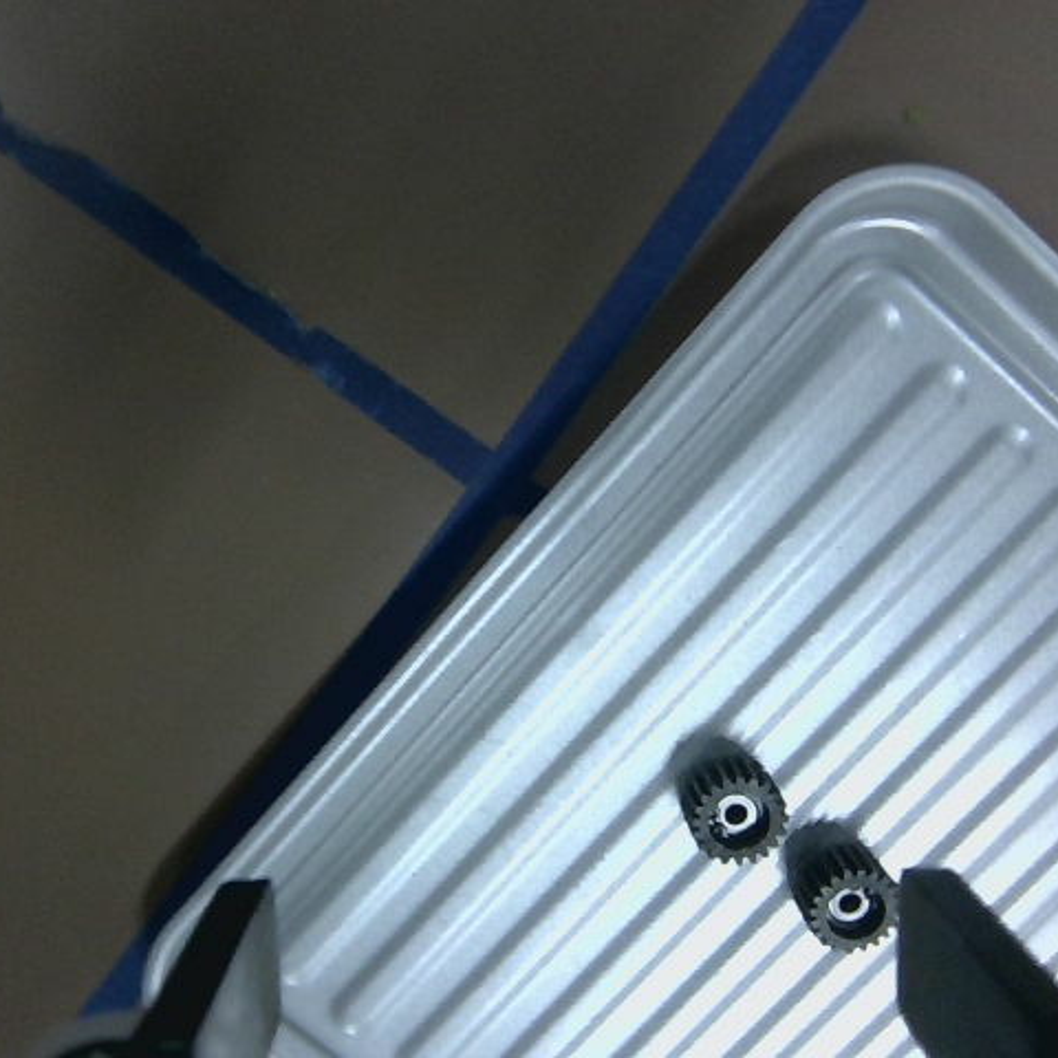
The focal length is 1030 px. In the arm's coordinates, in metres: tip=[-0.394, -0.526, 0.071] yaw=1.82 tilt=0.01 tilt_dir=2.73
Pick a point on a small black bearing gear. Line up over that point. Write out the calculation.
Small black bearing gear: pixel (732, 805)
Spot straight below the gripper: (555, 745)
Error right in the image ~ 0.040 m
Error up in the image ~ -0.013 m
Image right, in the arm's axes = (cos(yaw), sin(yaw)) = (cos(1.82), sin(1.82)) = (-0.247, 0.969)
Image up, in the arm's axes = (-sin(yaw), cos(yaw)) = (-0.969, -0.247)
Move = error right * image right + error up * image up = 0.040 * (-0.247, 0.969) + (-0.013) * (-0.969, -0.247) = (0.003, 0.042) m
Target = tip + move = (-0.394, -0.526) + (0.003, 0.042) = (-0.391, -0.484) m
Length of the move = sqrt(0.003**2 + 0.042**2) = 0.042 m
Already lined up (within 0.02 m)? 0.042 >= 0.02, so no
